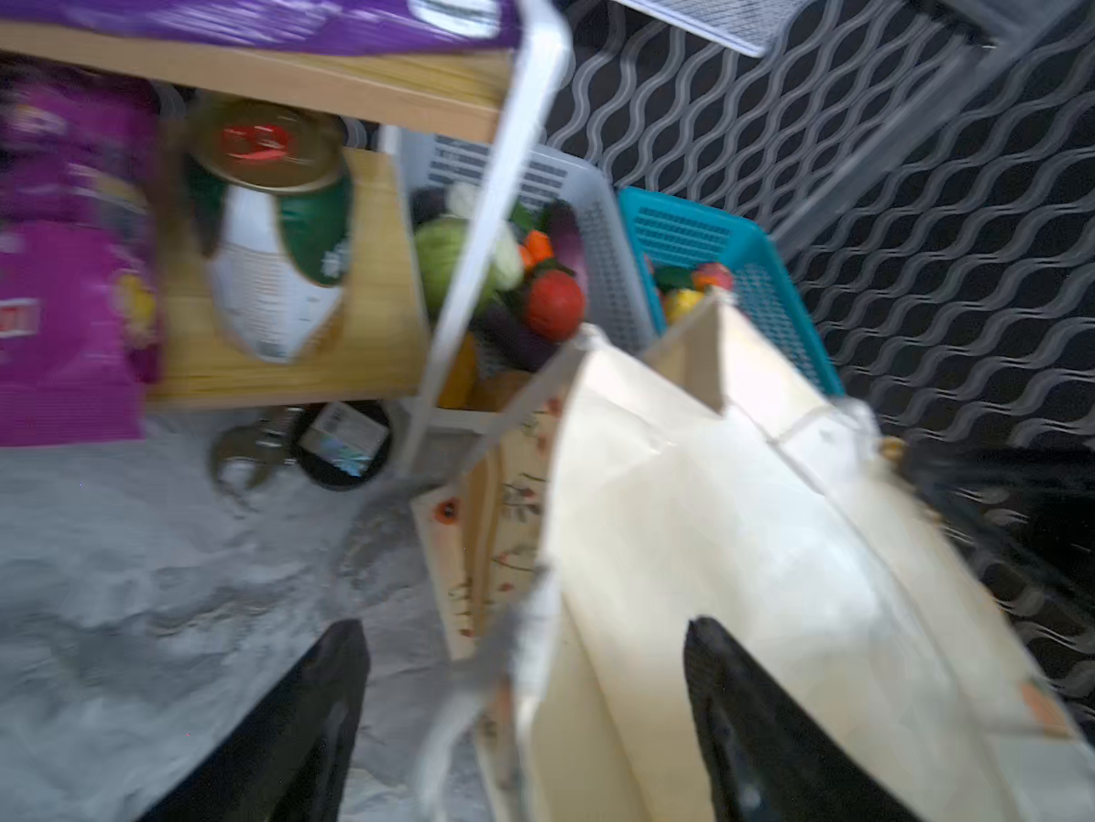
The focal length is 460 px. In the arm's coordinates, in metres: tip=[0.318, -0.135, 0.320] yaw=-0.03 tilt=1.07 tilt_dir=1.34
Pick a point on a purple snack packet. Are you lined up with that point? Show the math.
Purple snack packet: pixel (8, 335)
Spot straight below the gripper: (379, 690)
Offset right in the image ≈ -0.174 m
Offset up in the image ≈ 0.105 m
Image right, in the arm's axes = (cos(yaw), sin(yaw)) = (cos(-0.03), sin(-0.03)) = (1.000, -0.030)
Image up, in the arm's axes = (-sin(yaw), cos(yaw)) = (0.030, 1.000)
Move = offset right × image right + offset up × image up = -0.174 × (1.000, -0.030) + 0.105 × (0.030, 1.000) = (-0.171, 0.110) m
Goal = tip + move = (0.318, -0.135) + (-0.171, 0.110) = (0.147, -0.025) m
Distance to move = √((-0.171)² + 0.110²) = 0.203 m
Lined up (within 0.02 m)? 0.203 ≥ 0.02, so no
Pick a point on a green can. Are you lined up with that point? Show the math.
Green can: pixel (268, 169)
Spot straight below the gripper: (379, 690)
Offset right in the image ≈ -0.090 m
Offset up in the image ≈ 0.150 m
Image right, in the arm's axes = (cos(yaw), sin(yaw)) = (cos(-0.03), sin(-0.03)) = (1.000, -0.030)
Image up, in the arm's axes = (-sin(yaw), cos(yaw)) = (0.030, 1.000)
Move = offset right × image right + offset up × image up = -0.090 × (1.000, -0.030) + 0.150 × (0.030, 1.000) = (-0.085, 0.153) m
Goal = tip + move = (0.318, -0.135) + (-0.085, 0.153) = (0.233, 0.018) m
Distance to move = √((-0.085)² + 0.153²) = 0.175 m
Lined up (within 0.02 m)? 0.175 ≥ 0.02, so no
